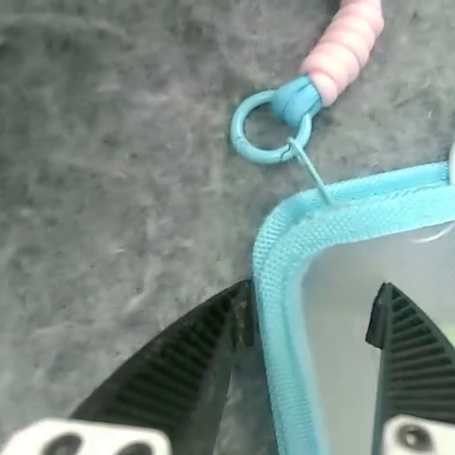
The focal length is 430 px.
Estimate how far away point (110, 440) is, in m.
0.071
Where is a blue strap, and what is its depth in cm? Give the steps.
Location: (298, 99)
Endpoints: (276, 115), (315, 89)
Apparent span = √((315 - 276)² + (115 - 89)²) = 47 px
Actual span ≈ 1.4 cm
Distance from the camera = focal length · actual span / apparent span = 430 · 1.4 / 47 = 12.8 cm
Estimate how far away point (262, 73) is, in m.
0.131
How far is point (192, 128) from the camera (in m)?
0.124
